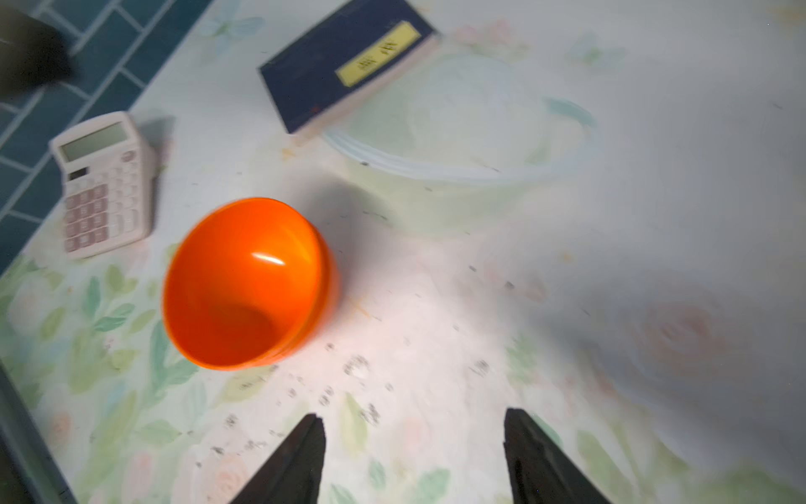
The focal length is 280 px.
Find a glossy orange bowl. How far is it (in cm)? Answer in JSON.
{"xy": [250, 291], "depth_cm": 24.2}
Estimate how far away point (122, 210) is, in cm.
33.2
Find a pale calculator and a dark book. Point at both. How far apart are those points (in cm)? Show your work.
Pale calculator: pixel (105, 156), depth ≈ 34.4 cm
Dark book: pixel (373, 37), depth ≈ 31.7 cm
Difference across the image ≈ 35.0 cm
Depth difference = 34.4 − 31.7 = 2.7 cm
Total distance = √(difference across the image² + depth difference²) = √(35.0² + 2.7²) = 35.1 cm
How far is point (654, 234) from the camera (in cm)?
21.1
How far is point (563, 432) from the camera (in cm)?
19.3
